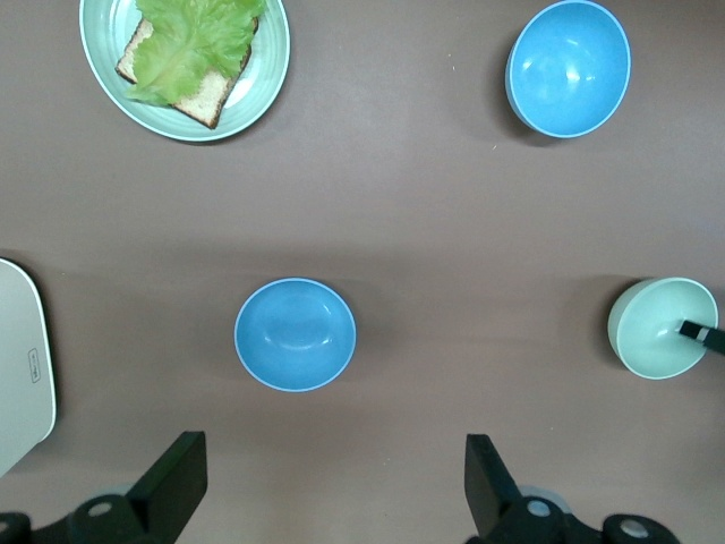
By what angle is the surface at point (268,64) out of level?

20°

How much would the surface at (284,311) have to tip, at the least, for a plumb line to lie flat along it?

86°

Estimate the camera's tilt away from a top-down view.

14°

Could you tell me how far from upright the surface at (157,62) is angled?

71°

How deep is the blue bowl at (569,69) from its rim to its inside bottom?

4 cm

